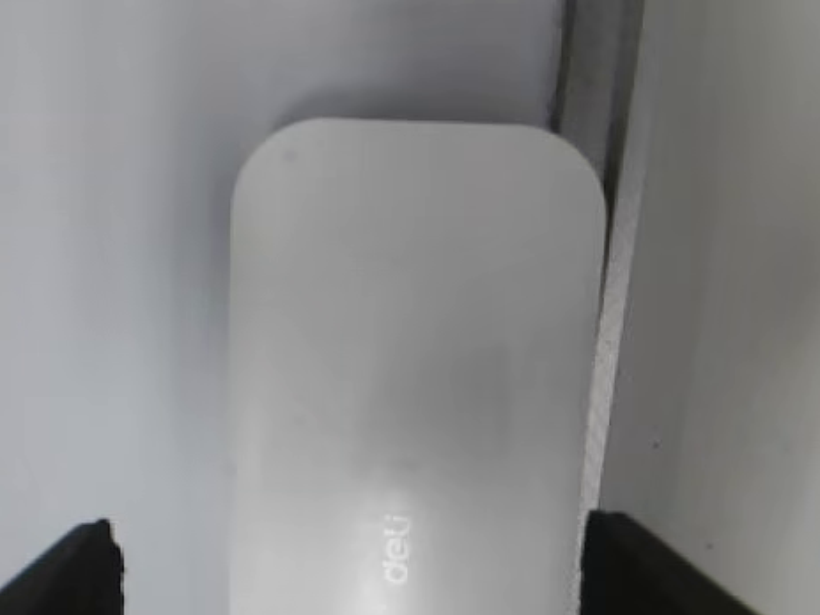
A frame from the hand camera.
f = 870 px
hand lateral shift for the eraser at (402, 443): 1.0 cm to the right
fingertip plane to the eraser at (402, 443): 3.2 cm
